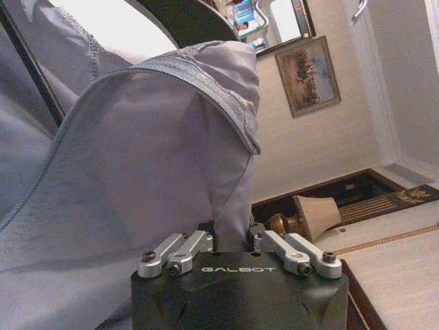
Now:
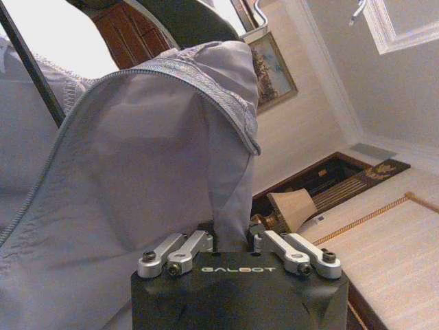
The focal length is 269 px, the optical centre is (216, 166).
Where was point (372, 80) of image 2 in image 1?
[423, 100]
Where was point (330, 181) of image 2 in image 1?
[359, 195]
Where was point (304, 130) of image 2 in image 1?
[340, 141]
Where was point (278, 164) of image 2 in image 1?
[306, 170]
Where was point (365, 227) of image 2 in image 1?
[389, 247]
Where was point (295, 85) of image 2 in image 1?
[340, 93]
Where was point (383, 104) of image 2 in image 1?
[430, 127]
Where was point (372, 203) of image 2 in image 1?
[400, 224]
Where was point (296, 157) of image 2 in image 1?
[326, 166]
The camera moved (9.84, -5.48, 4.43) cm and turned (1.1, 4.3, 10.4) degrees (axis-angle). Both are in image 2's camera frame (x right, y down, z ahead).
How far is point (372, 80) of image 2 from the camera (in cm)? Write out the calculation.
In image 1: (423, 100)
Lens distortion: small
Without the rotation = (423, 100) rotated by (-1.1, -4.3, -10.4) degrees = (378, 76)
Disparity in x = 378 − 372 = 6 px, too small to triangulate
Depth ≈ 277.2 cm
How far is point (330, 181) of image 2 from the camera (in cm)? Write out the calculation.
In image 1: (359, 195)
Lens distortion: small
Without the rotation = (359, 195) rotated by (-1.1, -4.3, -10.4) degrees = (338, 175)
Disparity in x = 338 − 330 = 8 px, too small to triangulate
Depth ≈ 358.1 cm
